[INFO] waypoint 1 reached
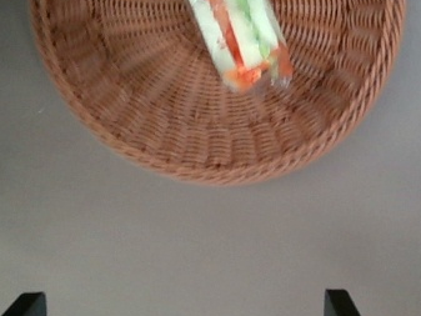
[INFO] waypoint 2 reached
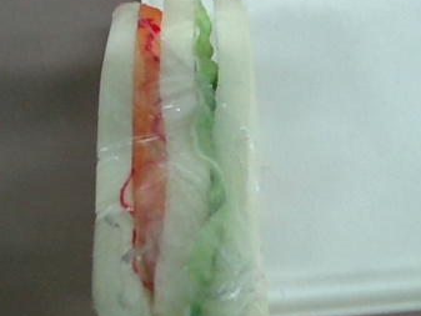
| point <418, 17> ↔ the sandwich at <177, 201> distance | 19cm |
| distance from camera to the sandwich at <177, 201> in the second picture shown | 13cm |
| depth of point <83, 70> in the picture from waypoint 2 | 25cm |
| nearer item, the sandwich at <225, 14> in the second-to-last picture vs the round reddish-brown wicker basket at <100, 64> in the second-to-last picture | The sandwich |
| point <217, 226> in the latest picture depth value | 13cm |
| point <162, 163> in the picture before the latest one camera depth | 42cm |
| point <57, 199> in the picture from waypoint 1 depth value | 52cm |
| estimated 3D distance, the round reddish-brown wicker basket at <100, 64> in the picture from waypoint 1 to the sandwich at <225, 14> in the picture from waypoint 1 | 13cm |
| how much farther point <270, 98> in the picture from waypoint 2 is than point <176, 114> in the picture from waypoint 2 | 12cm |
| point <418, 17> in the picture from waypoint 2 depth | 25cm |
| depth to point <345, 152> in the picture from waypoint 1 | 46cm |
